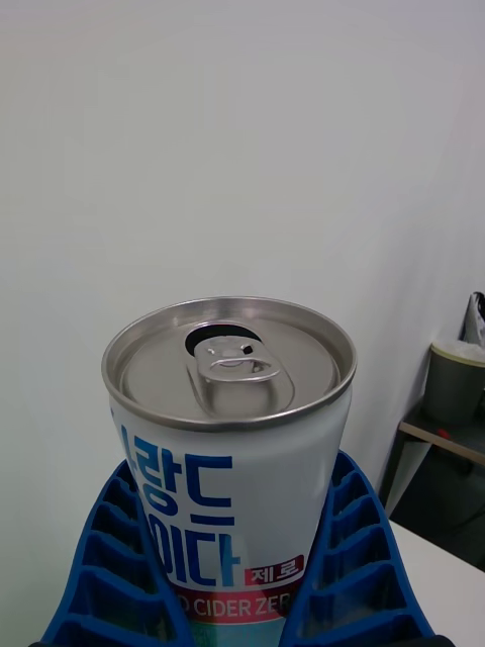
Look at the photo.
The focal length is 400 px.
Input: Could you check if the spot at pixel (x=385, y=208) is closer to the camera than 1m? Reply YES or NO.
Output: YES.
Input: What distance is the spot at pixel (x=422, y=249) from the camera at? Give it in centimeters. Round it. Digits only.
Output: 82
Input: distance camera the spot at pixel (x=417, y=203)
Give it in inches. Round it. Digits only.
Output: 28
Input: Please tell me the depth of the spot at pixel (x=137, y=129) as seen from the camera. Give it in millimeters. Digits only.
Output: 243
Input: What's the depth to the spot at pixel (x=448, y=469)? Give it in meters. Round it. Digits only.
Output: 2.19
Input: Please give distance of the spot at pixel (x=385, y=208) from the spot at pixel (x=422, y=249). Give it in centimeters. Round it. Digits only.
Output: 28
